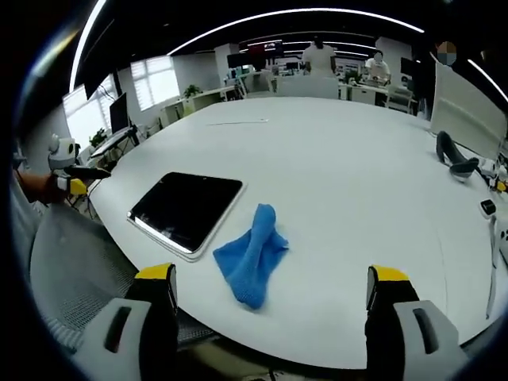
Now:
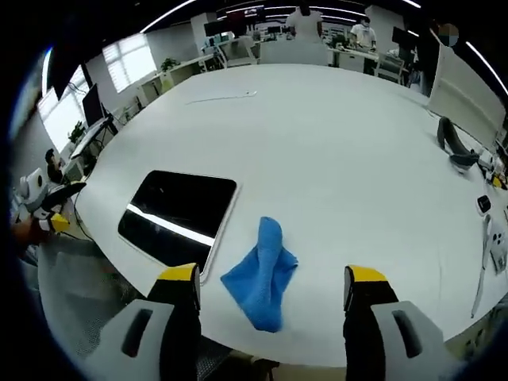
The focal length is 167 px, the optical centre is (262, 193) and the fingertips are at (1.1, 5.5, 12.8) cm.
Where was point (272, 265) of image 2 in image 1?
[262, 241]
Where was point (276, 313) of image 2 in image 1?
[261, 291]
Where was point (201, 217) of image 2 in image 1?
[206, 207]
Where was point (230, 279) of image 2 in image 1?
[222, 253]
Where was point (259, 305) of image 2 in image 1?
[245, 280]
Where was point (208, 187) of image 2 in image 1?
[217, 186]
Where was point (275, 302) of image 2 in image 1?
[261, 279]
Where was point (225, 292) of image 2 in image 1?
[214, 265]
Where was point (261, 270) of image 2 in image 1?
[251, 245]
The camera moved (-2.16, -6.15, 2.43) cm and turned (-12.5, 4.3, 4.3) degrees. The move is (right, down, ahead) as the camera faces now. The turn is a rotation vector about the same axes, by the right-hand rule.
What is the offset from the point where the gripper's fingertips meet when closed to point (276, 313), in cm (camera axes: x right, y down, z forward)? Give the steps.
Same point in image 1: (261, 291)
Lens distortion: too large to triangulate
Depth by eye ≈ 13.4 cm
Right of the camera ≈ 1.4 cm
Down from the camera ≈ 12.0 cm
Offset = (right, down, depth) − fingertips = (1.4, 12.0, 13.4) − (1.1, 5.5, 12.8) = (0.3, 6.5, 0.6) cm
Would closing now pinch that exact spot? no
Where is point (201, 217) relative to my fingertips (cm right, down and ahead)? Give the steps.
Same point in image 1: (206, 207)
Lens distortion: small
With the camera's turn undone = (206, 207) rotated by (12.5, -4.3, -4.3) degrees = (191, 175)
Shift in y = 175 − 217 = -42 px
Pixels from centre = 175 − 193 = -18 px
Depth = (focal length × move down − pixels from centre × move ahead) ÷ shift = (167 × (-6.15) − (-18) × 2.43) ÷ (-42) = (-1027.05 − (-43.74)) ÷ (-42) = -983.31 ÷ (-42) = 23.4 cm
Right of the camera ≈ -9.2 cm
Down from the camera ≈ 3.7 cm
Offset = (right, down, depth) − fingertips = (-9.2, 3.7, 23.4) − (1.1, 5.5, 12.8) = (-10.3, -1.8, 10.6) cm
Would closing now pinch that exact spot? no
